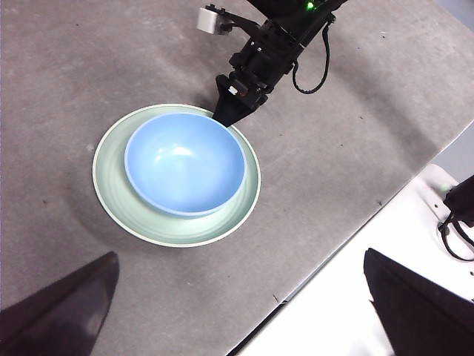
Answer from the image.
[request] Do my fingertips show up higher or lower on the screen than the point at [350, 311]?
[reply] In the image, the fingertips appear higher than the point at [350, 311].
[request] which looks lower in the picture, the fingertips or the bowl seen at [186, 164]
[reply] The fingertips are lower in the picture.
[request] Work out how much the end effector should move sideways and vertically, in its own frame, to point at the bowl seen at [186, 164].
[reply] In the gripper frame, pointing the fingers straight at the bowl seen at [186, 164] calls for a shift of 74 mm to the left and 65 mm down.
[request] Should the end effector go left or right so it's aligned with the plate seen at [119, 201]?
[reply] Left for the plate seen at [119, 201].
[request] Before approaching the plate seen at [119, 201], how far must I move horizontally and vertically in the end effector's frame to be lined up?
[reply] Go 141 mm to the left and 88 mm down.
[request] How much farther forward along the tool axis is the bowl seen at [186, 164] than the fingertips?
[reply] I'd say 310 mm.
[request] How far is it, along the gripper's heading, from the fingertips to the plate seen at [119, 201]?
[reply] 246 mm from the fingertips.
